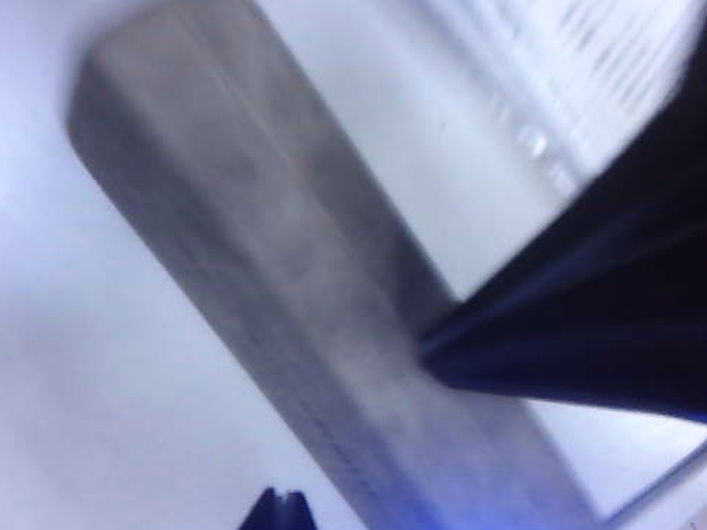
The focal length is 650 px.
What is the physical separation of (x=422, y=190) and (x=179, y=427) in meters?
0.100

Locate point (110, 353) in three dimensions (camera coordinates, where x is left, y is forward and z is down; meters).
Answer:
(0.064, 0.171, 0.023)

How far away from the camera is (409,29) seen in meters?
0.200

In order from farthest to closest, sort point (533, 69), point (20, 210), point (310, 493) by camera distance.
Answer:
point (533, 69), point (310, 493), point (20, 210)

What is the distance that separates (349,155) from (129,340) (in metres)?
0.088

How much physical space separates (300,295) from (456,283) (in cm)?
10.2

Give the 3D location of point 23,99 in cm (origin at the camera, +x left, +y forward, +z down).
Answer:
(8.3, 16.1, -4.2)

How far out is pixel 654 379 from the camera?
103 millimetres

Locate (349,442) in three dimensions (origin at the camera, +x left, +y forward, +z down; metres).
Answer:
(0.001, 0.134, 0.036)

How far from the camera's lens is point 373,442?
0.413 ft

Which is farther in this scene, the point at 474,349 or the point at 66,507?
the point at 66,507

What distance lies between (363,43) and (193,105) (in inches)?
3.94

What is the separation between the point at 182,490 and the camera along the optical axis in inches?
7.04

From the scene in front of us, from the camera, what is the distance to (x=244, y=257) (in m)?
0.114

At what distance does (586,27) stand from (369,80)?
0.082m

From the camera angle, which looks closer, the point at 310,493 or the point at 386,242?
the point at 386,242

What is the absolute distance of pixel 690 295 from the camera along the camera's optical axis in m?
0.084

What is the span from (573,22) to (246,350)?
15.9 cm

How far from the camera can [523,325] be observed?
0.105 m

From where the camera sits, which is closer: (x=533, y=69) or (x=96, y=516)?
(x=96, y=516)

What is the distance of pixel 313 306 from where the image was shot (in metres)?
0.117

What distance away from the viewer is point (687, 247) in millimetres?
87

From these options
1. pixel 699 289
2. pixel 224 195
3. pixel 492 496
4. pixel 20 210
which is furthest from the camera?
pixel 20 210
